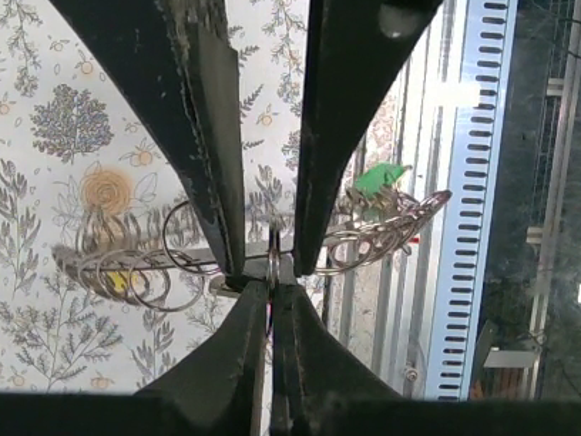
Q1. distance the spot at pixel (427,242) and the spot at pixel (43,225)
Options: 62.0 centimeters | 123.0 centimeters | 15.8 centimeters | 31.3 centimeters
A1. 31.3 centimeters

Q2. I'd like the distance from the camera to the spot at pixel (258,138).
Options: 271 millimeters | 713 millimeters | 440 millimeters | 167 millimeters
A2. 440 millimeters

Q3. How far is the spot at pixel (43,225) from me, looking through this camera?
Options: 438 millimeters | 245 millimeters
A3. 438 millimeters

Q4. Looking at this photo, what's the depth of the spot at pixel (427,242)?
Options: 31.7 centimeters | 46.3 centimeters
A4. 46.3 centimeters

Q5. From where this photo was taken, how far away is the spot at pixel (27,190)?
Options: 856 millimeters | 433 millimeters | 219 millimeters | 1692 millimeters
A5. 433 millimeters

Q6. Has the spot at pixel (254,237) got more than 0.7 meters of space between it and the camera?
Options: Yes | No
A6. No

